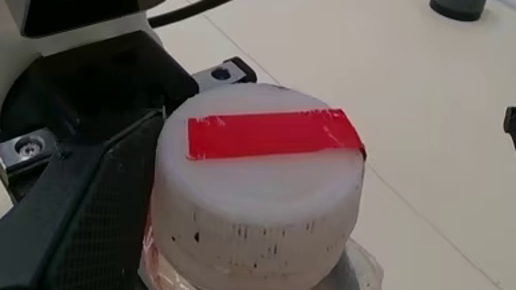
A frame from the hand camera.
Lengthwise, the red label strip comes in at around 32 mm.
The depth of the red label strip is 103 mm.
